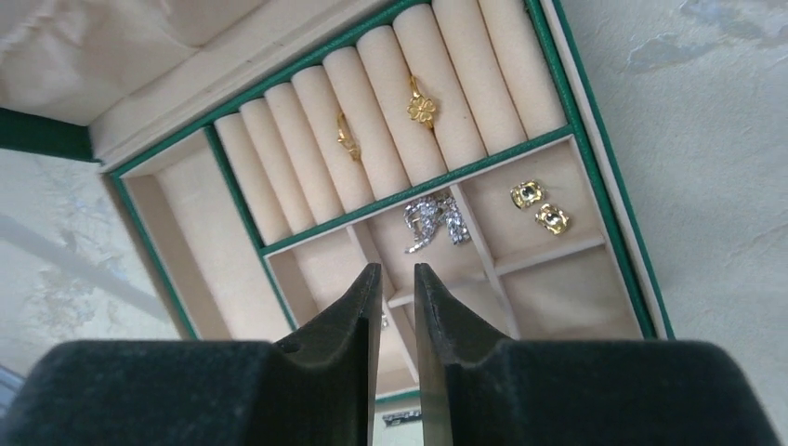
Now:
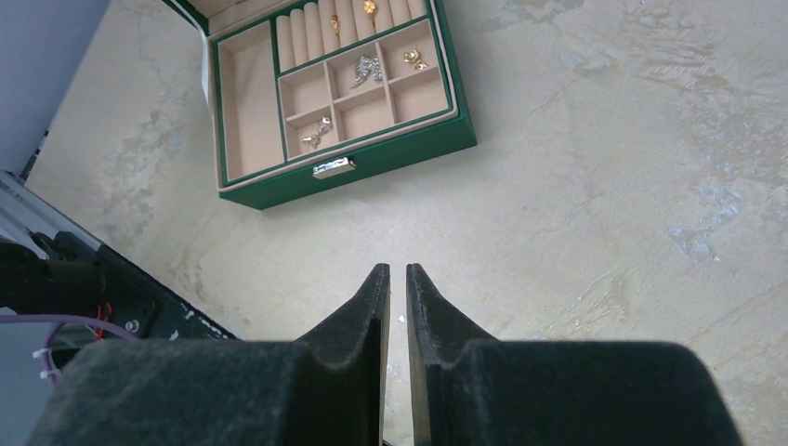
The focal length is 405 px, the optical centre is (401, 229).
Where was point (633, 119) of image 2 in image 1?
out of view
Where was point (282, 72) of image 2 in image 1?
[269, 244]
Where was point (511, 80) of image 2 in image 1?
[705, 178]
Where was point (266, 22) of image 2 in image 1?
[198, 132]
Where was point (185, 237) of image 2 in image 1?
hidden
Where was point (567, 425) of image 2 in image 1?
on the gripper
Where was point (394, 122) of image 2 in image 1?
hidden
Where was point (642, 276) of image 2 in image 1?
out of view
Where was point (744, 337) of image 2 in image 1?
out of view
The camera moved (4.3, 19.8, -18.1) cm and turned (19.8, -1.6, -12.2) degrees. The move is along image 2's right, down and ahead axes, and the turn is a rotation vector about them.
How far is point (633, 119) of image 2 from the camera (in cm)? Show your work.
In image 1: out of view, so can't triangulate
Depth: about 31.4 cm
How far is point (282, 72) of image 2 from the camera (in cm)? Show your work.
In image 1: (269, 244)
Lens distortion: small
Corrected for the turn = (269, 244) rotated by (-19.8, 1.6, 12.2) degrees = (258, 360)
Shift in y = 360 - 72 = 288 px
Pixels from centre = 360 - 229 = 131 px
Depth = (focal length * move down - pixels from centre * move ahead) / shift = (405 * 19.8 - 131 * (-18.1)) / 288 = (8019 - (-2371.1)) / 288 = 10390.1 / 288 = 36.1 cm
